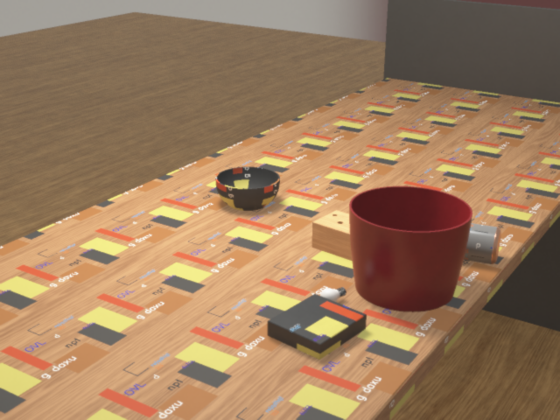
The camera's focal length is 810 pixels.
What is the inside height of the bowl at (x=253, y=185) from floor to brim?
4.2 cm
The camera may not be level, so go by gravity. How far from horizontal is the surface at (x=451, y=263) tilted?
83 deg
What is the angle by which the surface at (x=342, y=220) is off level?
1 deg
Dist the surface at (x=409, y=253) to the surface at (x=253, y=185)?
46.3 cm
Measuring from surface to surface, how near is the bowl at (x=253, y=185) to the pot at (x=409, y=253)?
23.9 cm
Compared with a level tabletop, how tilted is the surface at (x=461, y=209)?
88 deg
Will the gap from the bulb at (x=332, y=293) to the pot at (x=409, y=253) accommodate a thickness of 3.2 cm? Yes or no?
no
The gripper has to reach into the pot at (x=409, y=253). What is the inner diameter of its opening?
15.0 cm
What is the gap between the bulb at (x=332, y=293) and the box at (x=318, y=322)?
0.7 cm
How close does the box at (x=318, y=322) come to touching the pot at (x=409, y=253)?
5.3 cm
